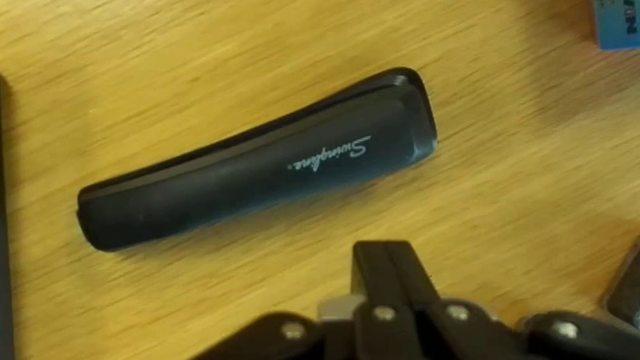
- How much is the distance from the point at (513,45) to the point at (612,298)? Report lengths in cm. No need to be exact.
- ~14 centimeters
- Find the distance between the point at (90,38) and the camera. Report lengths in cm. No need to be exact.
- ~30 centimeters
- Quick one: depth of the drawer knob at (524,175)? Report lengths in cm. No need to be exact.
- No drawer knob visible
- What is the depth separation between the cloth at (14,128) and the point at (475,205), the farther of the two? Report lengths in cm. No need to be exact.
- Not in frame
